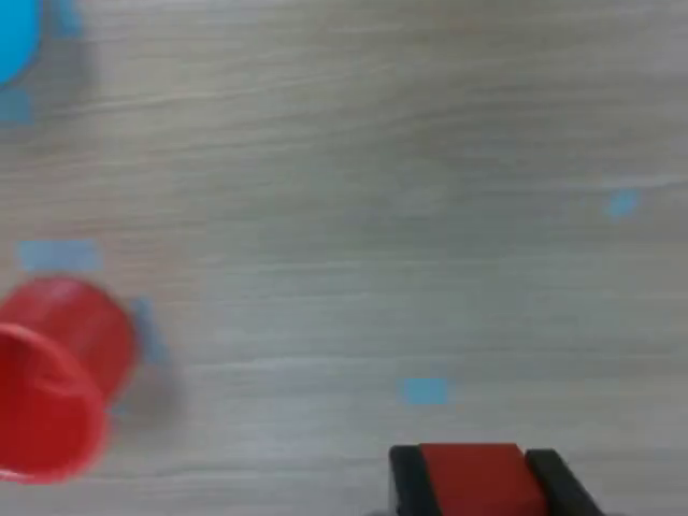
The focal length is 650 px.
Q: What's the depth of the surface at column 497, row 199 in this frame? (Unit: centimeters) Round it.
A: 34 centimeters.
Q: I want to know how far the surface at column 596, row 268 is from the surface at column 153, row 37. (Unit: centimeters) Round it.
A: 26 centimeters.
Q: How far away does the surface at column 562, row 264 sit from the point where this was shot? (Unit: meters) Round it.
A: 0.36 meters.
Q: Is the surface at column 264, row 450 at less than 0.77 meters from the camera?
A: Yes.
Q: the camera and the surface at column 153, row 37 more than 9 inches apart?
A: Yes.
